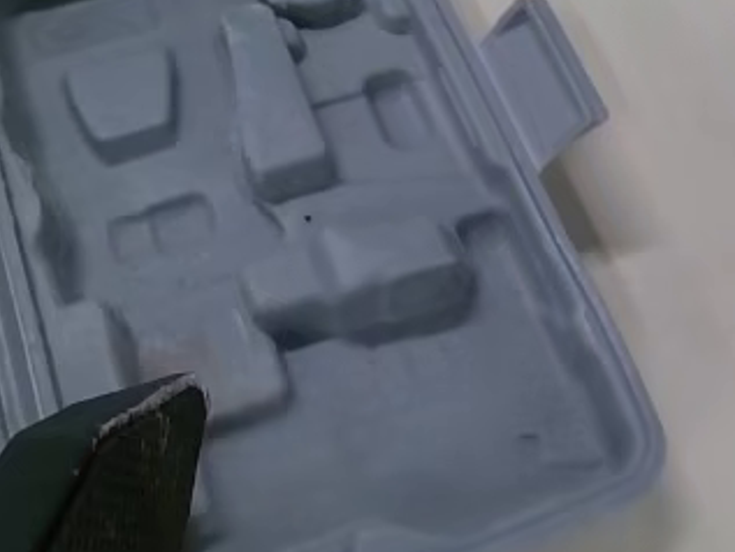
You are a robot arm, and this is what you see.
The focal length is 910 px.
[request] what is distance of the surface at x=710, y=38 to the camera
I need it in cm. Reply in plain English.
[reply] 26 centimetres or so.
[request] distance from camera to the surface at x=687, y=226 in cm? Reply in plain English.
[reply] 23 centimetres.
[request] Is the surface at x=86, y=425 further back in the scene than the surface at x=22, y=61? (Y/N)
[reply] N
